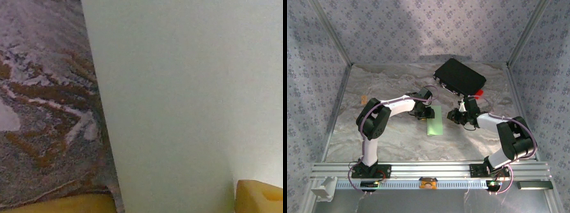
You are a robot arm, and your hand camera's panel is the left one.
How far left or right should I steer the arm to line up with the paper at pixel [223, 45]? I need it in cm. Centering the tool tip on the paper at pixel [223, 45] calls for a sideways translation of 1.4 centimetres right.
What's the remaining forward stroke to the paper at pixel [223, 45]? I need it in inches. The fingertips would draw level with the paper at pixel [223, 45] after a forward move of 0.3 inches.
